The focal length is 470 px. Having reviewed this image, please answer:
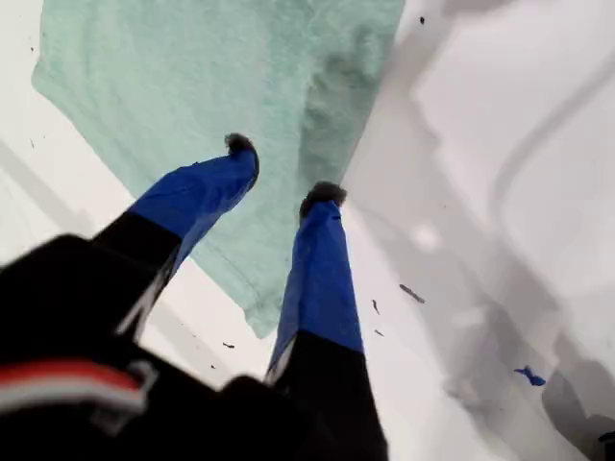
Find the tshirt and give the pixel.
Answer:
(193, 66)

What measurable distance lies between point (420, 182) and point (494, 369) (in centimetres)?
10.1

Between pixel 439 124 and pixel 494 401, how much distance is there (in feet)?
0.474

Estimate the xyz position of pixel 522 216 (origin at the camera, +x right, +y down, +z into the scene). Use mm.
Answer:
(91, -6, 198)

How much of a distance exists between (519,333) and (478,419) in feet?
0.205

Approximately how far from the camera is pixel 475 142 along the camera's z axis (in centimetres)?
19.6

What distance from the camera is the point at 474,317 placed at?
8.98 inches

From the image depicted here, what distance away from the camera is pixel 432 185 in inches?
8.38

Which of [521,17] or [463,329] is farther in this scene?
[463,329]

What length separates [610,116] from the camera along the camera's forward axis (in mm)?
167

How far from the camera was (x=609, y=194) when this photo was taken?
178 millimetres

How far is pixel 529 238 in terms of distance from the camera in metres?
0.200

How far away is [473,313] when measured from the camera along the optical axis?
0.227 m

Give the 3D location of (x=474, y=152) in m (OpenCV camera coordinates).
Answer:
(0.071, -0.033, 0.197)

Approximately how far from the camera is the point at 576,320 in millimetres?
204

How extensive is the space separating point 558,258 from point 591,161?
0.043 metres
